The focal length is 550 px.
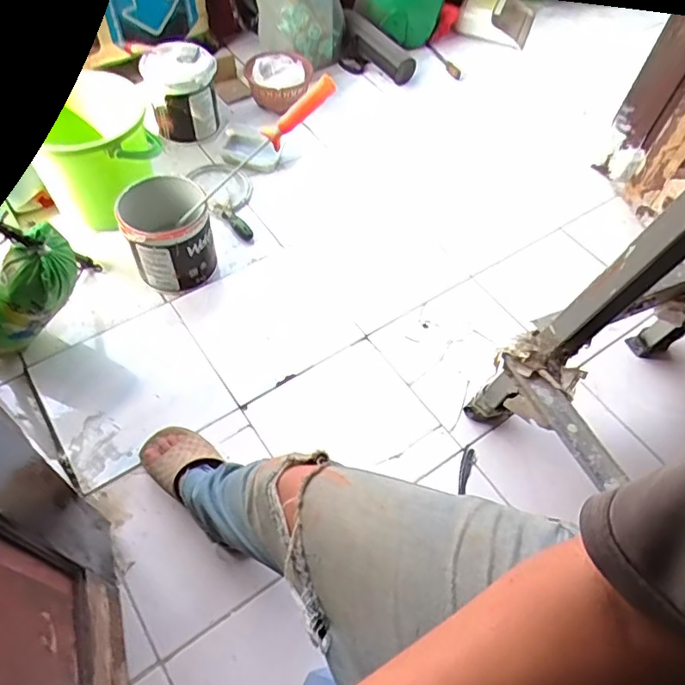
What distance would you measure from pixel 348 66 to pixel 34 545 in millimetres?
1768

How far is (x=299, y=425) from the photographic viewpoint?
40.44 inches

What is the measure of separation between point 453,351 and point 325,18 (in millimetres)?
1227

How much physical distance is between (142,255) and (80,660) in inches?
30.27

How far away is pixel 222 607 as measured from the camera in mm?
865

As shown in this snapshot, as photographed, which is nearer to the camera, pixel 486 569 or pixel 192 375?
pixel 486 569

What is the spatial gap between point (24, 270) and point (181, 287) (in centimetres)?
36.6

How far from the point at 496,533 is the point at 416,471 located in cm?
59.4

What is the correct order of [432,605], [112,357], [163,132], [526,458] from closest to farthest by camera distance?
1. [432,605]
2. [526,458]
3. [112,357]
4. [163,132]

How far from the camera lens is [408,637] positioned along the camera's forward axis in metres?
0.38

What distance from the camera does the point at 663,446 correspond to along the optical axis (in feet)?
3.47

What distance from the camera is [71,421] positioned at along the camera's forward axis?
3.417 feet

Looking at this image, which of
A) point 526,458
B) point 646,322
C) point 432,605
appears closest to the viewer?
point 432,605

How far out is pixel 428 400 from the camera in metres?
1.07

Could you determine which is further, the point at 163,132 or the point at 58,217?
the point at 163,132

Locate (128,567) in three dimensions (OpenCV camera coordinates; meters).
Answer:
(-0.343, 0.361, 0.885)

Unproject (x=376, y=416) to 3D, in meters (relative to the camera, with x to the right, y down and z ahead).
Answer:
(0.064, 0.139, 1.044)

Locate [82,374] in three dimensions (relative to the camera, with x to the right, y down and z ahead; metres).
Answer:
(-0.514, 0.064, 1.090)

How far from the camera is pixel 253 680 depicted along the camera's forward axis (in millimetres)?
796

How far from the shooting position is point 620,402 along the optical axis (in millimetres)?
1089

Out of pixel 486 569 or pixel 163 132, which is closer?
pixel 486 569

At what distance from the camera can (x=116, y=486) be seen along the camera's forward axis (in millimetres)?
961

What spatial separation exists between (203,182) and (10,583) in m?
1.20
